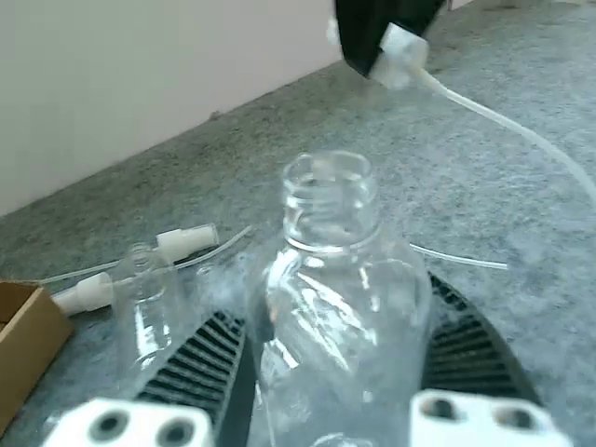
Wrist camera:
From the viewpoint of this photo, the surface at [150, 358] is 24.9 centimeters away.
The nearer to the camera, of the surface at [232, 21] and the surface at [507, 109], is the surface at [507, 109].
Between the surface at [74, 35] and the surface at [180, 423], the one closer to the camera is the surface at [180, 423].
The depth of the surface at [468, 265] is 25.6 centimeters.
The camera is separated from the surface at [108, 225] by 36.1 centimeters.
Taking depth into account, the surface at [232, 21] and the surface at [108, 225] are 25.1 centimeters apart.
